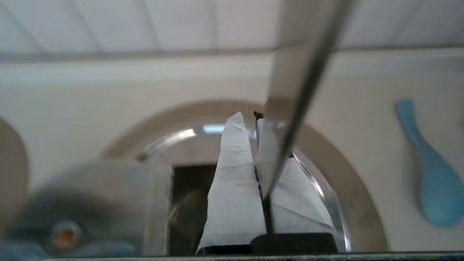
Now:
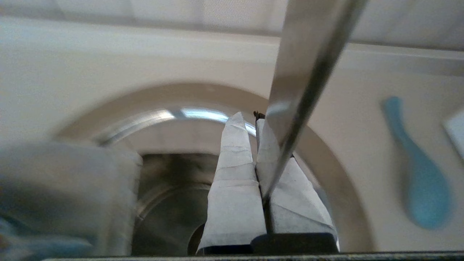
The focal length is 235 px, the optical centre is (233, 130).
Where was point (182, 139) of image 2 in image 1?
[207, 152]
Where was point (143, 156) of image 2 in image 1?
[175, 168]
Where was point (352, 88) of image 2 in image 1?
[363, 94]
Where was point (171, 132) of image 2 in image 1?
[197, 147]
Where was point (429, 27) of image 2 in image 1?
[441, 28]
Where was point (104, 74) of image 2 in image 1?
[139, 100]
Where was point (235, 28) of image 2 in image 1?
[249, 48]
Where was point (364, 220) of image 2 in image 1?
[377, 220]
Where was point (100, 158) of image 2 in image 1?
[140, 172]
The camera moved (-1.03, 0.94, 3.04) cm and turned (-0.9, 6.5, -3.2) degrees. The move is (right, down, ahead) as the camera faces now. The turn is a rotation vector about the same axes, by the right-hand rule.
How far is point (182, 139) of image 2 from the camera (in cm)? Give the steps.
In image 1: (207, 152)
Lens distortion: small
Without the rotation = (207, 152) rotated by (0.9, -6.5, 3.2) degrees = (178, 146)
Disparity in y = 146 - 139 = 7 px, too small to triangulate
Estimated depth ≈ 22.3 cm
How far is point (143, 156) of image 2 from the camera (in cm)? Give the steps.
In image 1: (175, 168)
Lens distortion: small
Without the rotation = (175, 168) rotated by (0.9, -6.5, 3.2) degrees = (144, 161)
Disparity in y = 161 - 156 = 5 px, too small to triangulate
Estimated depth ≈ 21.0 cm
